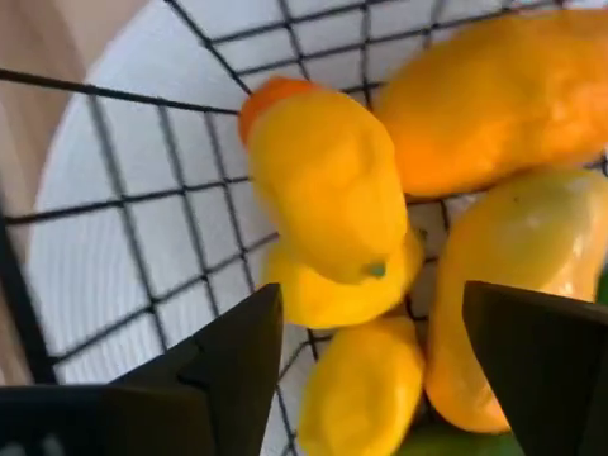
### For someone facing the lens head-on, which arm, left or right, could reach the produce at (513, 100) without crossing their body?
left

### Looking at the front of a transparency of this image, is the yellow fruit at (364, 384) on the right or left of the produce?
left

### If you convert top-origin pixel y to y-up coordinates using y' = height - y, which has the larger y', the yellow fruit at (364, 384) or the produce?
the produce

